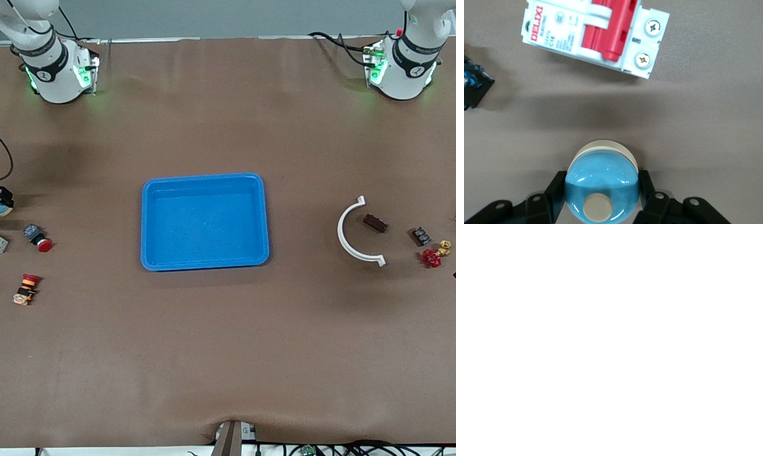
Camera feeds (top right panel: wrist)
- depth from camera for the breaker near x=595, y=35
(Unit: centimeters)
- 7.5 cm, roughly.
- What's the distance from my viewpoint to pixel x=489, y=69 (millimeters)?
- Approximately 148 mm.
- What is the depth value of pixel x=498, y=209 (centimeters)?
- 10.0 cm or so.
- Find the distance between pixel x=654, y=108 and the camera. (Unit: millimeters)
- It's 146 mm away.
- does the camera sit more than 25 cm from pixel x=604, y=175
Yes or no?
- no
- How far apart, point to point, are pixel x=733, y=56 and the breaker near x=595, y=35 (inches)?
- About 4.5 in apart.
